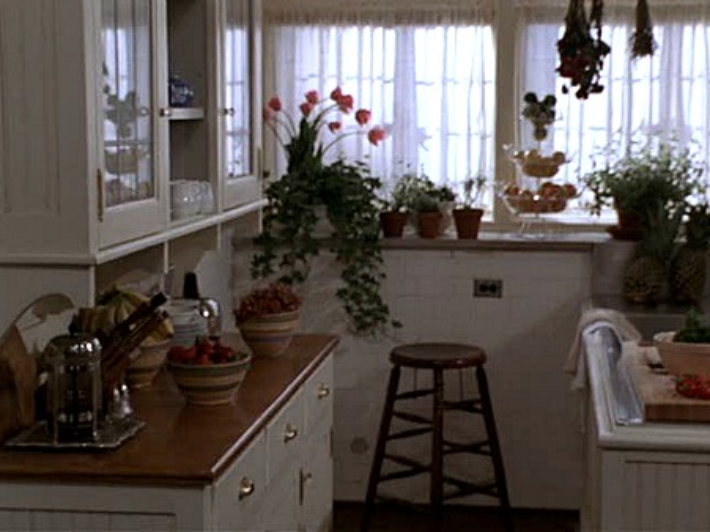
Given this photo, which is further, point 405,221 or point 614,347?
point 405,221

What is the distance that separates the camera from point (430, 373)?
4707 millimetres

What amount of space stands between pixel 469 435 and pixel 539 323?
0.53 meters

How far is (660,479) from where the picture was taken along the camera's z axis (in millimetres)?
2432

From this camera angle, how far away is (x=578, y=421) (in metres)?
4.62

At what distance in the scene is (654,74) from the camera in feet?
15.9

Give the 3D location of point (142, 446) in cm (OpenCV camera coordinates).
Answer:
(-44, 37, 249)

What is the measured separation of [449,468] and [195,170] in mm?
1901

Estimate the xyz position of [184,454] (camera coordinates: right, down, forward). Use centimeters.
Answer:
(-34, 38, 243)

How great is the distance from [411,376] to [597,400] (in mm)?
1999

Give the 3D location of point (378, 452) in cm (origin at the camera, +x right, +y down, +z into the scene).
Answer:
(9, 69, 445)

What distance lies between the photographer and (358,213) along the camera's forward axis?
462 cm

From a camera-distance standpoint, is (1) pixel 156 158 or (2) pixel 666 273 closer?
(1) pixel 156 158

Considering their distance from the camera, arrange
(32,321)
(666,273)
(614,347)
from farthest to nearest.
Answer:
(666,273) → (614,347) → (32,321)

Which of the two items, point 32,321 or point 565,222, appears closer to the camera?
point 32,321

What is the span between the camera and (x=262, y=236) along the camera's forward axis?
184 inches

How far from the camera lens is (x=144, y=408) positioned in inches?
113

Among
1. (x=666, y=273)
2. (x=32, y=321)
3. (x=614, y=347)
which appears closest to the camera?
(x=32, y=321)

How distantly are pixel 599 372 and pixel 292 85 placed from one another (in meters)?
2.43

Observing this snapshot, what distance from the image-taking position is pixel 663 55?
4.84 metres

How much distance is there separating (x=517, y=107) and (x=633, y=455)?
8.89ft

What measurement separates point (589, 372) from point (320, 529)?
106 centimetres

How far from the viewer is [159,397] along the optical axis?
299 cm
